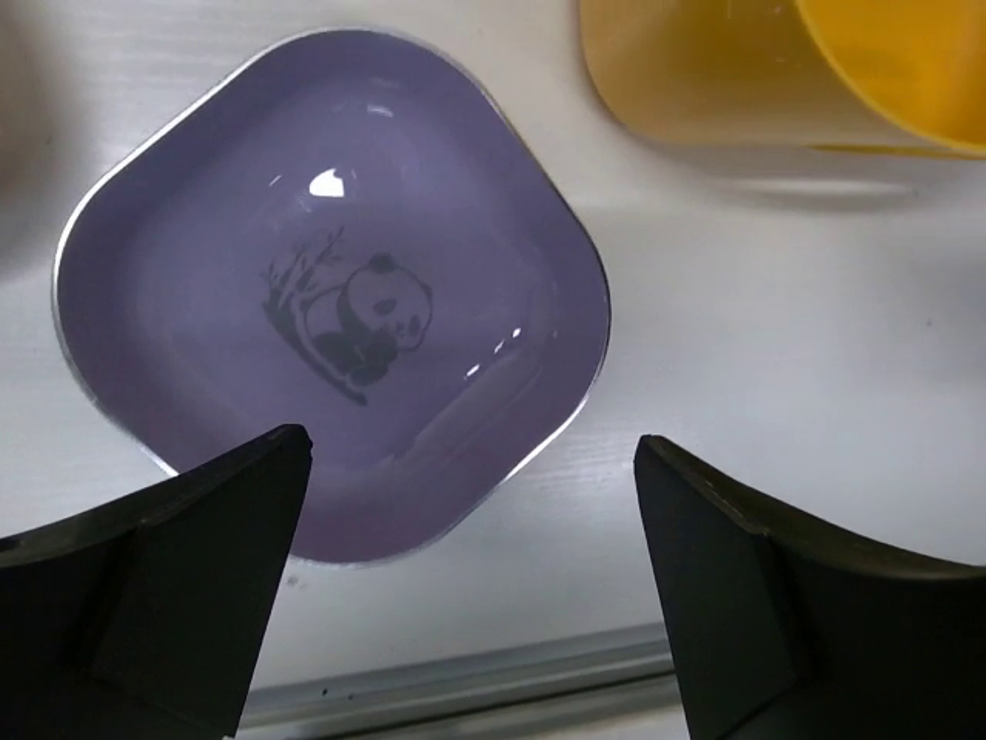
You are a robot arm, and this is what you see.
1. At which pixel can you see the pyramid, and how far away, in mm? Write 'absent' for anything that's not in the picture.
absent
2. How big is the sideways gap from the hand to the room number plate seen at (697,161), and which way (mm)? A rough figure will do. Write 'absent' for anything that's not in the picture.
absent
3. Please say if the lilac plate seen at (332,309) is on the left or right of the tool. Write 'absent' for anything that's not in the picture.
left
